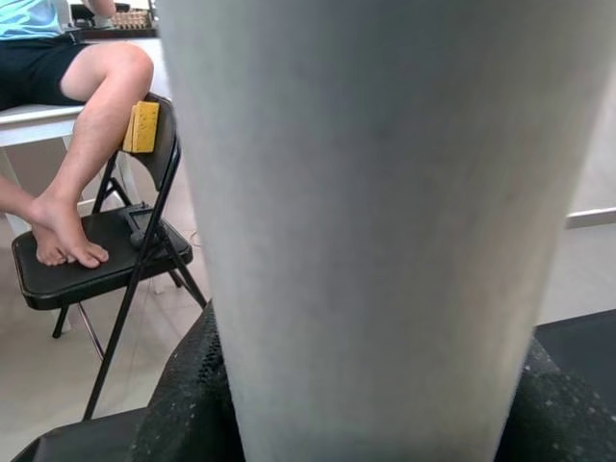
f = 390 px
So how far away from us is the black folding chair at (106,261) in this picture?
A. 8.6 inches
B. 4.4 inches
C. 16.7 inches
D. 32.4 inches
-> D
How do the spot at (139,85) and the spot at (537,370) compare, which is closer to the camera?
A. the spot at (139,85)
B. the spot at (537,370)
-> B
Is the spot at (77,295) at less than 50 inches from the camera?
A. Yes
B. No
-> A
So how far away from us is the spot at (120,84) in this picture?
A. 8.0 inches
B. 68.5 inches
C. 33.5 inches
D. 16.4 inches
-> C
